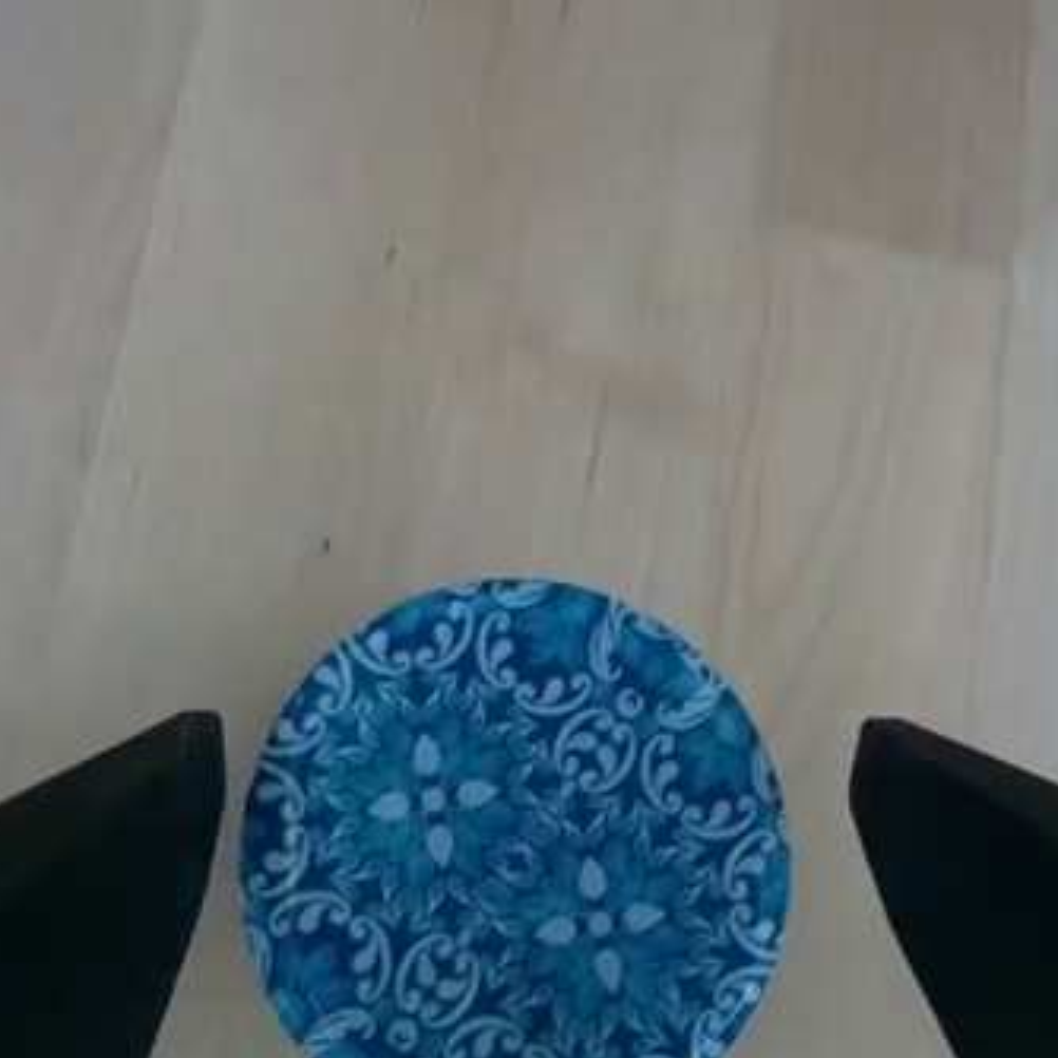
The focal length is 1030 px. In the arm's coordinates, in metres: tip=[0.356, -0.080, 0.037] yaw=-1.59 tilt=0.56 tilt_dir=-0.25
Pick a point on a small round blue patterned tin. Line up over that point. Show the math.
Small round blue patterned tin: at (517, 828)
Where the gripper would land: (526, 760)
Error right in the image ≈ -0.001 m
Error up in the image ≈ -0.007 m
Image right, in the arm's axes = (cos(yaw), sin(yaw)) = (cos(-1.59), sin(-1.59)) = (-0.019, -1.000)
Image up, in the arm's axes = (-sin(yaw), cos(yaw)) = (1.000, -0.019)
Move = error right × image right + error up × image up = -0.001 × (-0.019, -1.000) + (-0.007) × (1.000, -0.019) = (-0.007, 0.001) m
Target = tip + move = (0.356, -0.080) + (-0.007, 0.001) = (0.349, -0.079) m
Length of the move = √((-0.007)² + 0.001²) = 0.007 m
Lined up to begin with (within 0.02 m)? 0.007 < 0.02, so yes
